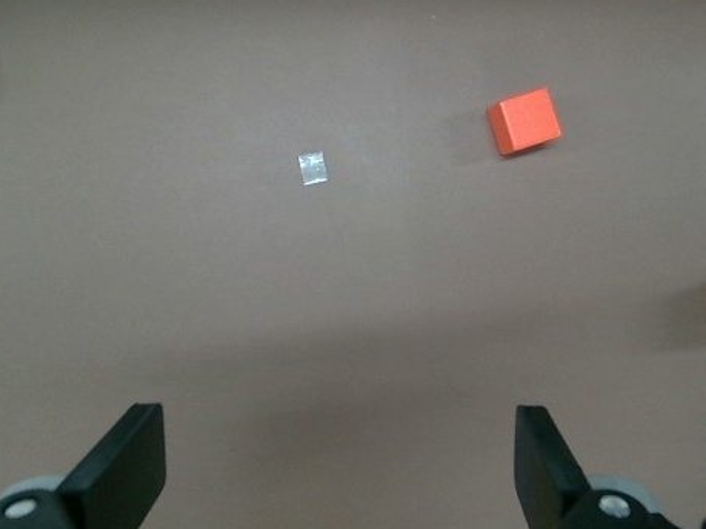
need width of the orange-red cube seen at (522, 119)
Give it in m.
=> Probably around 0.059 m.
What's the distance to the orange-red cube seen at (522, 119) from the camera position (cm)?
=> About 56.2 cm from the camera.
